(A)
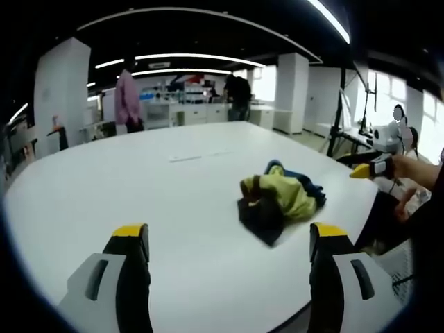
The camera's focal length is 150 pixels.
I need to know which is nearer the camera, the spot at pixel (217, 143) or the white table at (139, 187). The white table at (139, 187) is the nearer one.
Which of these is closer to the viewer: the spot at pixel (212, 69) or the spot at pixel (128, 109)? The spot at pixel (128, 109) is nearer.
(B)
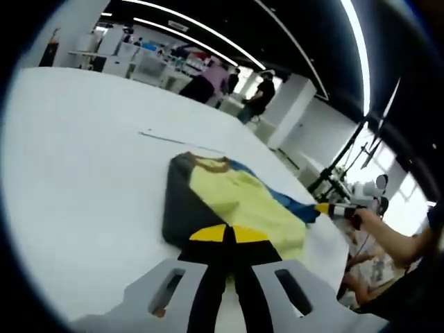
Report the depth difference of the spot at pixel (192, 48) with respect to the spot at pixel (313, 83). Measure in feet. Roughly 2.2 feet farther from the camera.
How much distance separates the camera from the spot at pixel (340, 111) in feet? That's 11.9 feet.
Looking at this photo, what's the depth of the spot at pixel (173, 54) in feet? Around 13.8 feet.
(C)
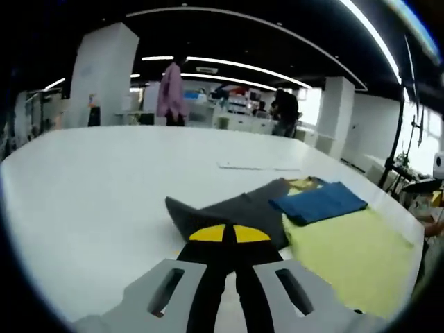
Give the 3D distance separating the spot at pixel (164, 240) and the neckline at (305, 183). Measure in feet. I'd say 1.2 feet.
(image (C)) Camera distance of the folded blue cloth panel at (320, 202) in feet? 0.9 feet, roughly.
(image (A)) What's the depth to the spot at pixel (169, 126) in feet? That's 7.3 feet.
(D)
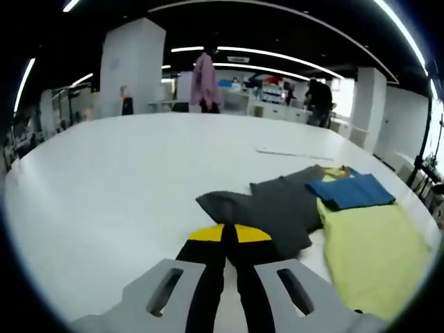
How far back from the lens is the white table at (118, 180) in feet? The white table at (118, 180) sits about 0.8 feet away.
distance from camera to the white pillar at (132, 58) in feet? It's 5.5 feet away.
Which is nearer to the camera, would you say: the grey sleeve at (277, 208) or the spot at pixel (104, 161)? The grey sleeve at (277, 208) sits closer.
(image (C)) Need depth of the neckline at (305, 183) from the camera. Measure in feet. I'd say 1.2 feet.
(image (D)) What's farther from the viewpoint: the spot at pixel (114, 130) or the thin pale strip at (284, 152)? The spot at pixel (114, 130), it's more distant.
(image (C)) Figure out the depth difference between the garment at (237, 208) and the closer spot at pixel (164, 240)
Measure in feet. 0.3 feet behind.
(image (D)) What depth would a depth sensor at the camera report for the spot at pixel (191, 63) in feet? 14.6 feet or so.
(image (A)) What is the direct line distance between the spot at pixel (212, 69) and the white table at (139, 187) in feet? I'd say 21.7 feet.
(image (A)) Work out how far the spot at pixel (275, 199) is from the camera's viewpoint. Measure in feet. Looks like 0.9 feet.
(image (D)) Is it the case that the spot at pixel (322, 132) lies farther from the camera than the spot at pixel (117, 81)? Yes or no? No
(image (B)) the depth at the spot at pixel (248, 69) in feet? 18.1 feet from the camera.
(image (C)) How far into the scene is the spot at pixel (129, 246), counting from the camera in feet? Somewhere near 0.4 feet.
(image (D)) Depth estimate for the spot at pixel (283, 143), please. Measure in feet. I'd estimate 1.7 feet.
